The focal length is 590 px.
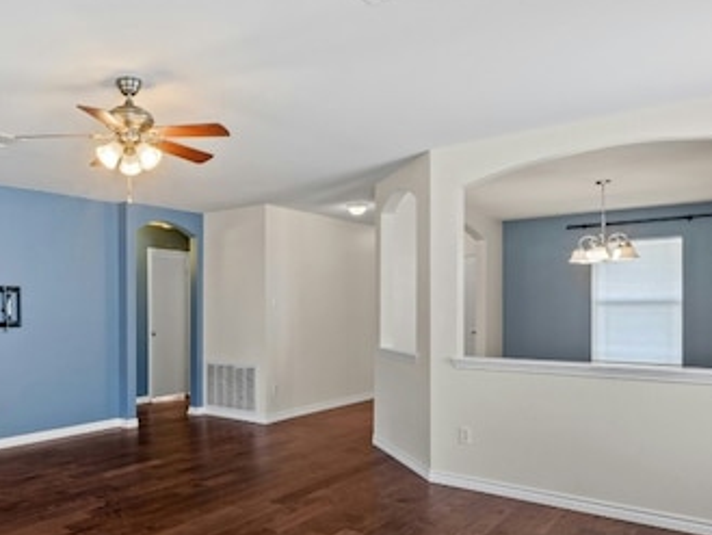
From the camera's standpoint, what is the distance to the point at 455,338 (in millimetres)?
4781

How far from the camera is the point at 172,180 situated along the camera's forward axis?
5.42 metres

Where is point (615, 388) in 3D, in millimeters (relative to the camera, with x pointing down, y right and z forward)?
(807, 1616, 4250)

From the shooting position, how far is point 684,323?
26.5ft

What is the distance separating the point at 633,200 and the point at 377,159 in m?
4.03

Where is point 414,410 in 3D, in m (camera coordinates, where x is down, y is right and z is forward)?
(1.21, 0.45, 5.10)

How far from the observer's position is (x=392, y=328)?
6.20m

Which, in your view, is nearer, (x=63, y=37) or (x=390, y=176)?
(x=63, y=37)

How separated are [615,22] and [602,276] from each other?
6.06 meters

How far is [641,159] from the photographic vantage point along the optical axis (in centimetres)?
573

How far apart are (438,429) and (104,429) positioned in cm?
362

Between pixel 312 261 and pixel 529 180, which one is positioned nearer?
pixel 529 180

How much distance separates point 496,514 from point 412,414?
4.06 ft

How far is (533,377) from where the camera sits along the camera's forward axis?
14.8 feet

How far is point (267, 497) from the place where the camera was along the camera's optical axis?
13.5ft

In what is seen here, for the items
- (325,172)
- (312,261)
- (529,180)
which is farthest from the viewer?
(312,261)

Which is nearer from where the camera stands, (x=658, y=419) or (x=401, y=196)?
(x=658, y=419)

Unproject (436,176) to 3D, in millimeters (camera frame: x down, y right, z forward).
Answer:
(-683, 556, 4855)

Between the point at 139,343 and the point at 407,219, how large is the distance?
3.91 metres

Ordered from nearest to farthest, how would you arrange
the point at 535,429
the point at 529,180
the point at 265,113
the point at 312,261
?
the point at 265,113 < the point at 535,429 < the point at 529,180 < the point at 312,261

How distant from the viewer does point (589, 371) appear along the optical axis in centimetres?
434

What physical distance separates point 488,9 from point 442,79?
0.73m

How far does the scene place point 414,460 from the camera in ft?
16.6
